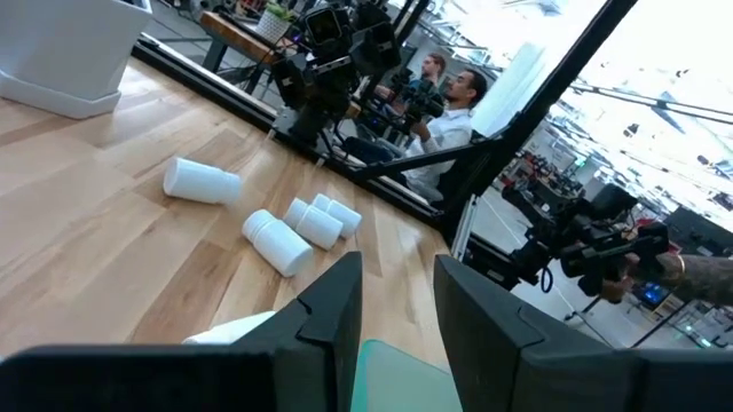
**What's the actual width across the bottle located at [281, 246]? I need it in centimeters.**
4.1 centimeters

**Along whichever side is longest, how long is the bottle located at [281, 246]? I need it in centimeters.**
7.9 centimeters

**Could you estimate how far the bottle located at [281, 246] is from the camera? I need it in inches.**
14.9 inches

